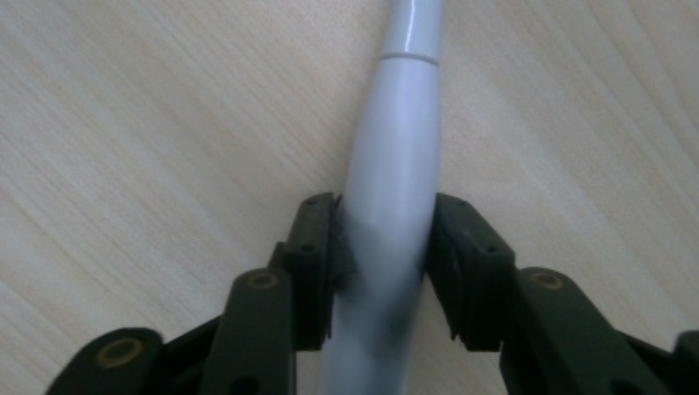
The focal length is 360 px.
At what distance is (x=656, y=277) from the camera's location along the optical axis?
0.122 m

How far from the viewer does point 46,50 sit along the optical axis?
10.7 cm

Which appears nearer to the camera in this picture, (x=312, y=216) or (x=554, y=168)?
(x=312, y=216)

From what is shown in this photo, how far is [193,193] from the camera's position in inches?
4.45

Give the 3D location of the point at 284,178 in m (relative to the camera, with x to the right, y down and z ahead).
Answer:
(-0.020, -0.006, 0.114)

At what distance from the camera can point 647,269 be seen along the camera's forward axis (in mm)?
121

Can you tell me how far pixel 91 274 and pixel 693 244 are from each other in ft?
0.657

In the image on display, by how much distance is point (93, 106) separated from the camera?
0.109 metres

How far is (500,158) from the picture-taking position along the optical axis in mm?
115

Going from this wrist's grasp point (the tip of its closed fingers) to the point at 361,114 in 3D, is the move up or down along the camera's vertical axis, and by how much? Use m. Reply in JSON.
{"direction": "up", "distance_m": 0.027}

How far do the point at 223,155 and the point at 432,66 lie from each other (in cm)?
6.8

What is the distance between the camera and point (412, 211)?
83 millimetres

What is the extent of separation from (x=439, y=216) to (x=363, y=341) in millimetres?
35

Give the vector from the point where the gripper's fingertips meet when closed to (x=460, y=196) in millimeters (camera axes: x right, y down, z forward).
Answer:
(27, -7, 4)

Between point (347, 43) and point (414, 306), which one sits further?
point (347, 43)

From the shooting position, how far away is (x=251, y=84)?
0.361 ft

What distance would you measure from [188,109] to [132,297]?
6.4 cm

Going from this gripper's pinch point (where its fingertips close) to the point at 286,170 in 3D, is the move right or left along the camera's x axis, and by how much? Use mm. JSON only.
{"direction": "left", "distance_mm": 29}

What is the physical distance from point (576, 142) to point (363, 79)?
72mm

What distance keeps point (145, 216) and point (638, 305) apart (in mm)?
168

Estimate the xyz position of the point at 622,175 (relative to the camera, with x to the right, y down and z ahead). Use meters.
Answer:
(0.090, -0.007, 0.117)

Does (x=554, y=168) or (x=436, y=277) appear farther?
(x=554, y=168)

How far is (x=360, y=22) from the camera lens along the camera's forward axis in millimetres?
109

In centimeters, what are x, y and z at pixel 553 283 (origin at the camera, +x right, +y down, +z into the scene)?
(3.8, 1.6, 6.6)

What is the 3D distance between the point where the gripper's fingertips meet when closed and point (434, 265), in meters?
0.029
